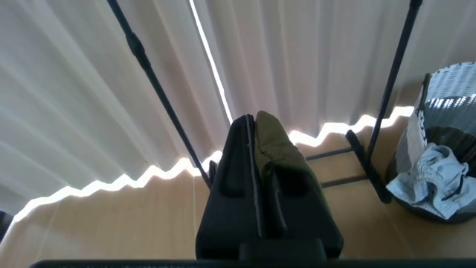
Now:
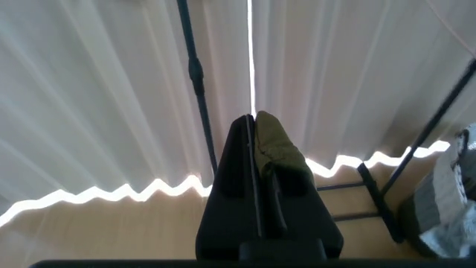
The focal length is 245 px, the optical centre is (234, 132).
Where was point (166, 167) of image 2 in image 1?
[156, 153]
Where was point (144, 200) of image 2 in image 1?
[142, 186]
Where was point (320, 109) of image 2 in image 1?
[289, 77]
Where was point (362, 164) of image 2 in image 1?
[350, 130]
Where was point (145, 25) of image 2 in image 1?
[97, 14]
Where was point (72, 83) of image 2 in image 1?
[48, 79]
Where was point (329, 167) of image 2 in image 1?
[315, 136]
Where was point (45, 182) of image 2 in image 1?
[52, 179]
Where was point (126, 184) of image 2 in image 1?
[124, 174]
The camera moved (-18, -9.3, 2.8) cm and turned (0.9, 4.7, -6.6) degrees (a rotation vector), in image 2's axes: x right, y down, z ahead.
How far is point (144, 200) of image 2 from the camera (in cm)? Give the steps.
Match in image 1: (142, 186)
Lens distortion: small
Without the rotation = (142, 186) rotated by (-0.9, -4.7, 6.6) degrees = (112, 180)
Shift in x = 112 − 144 = -32 px
Pixels from centre = 112 − 234 = -122 px
Depth = (focal length × move right − pixels from centre × move ahead) ÷ shift = (245 × (-18) − (-122) × 2.8) ÷ (-32) = (-4410 − (-341.6)) ÷ (-32) = -4068.4 ÷ (-32) = 127.1 cm
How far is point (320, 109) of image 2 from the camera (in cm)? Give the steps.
Match in image 1: (289, 77)
Lens distortion: small
Without the rotation = (289, 77) rotated by (-0.9, -4.7, 6.6) degrees = (274, 87)
Shift in x = 274 − 320 = -46 px
Pixels from centre = 274 − 234 = 40 px
Depth = (focal length × move right − pixels from centre × move ahead) ÷ shift = (245 × (-18) − 40 × 2.8) ÷ (-46) = (-4410 − 112) ÷ (-46) = -4522 ÷ (-46) = 98.3 cm
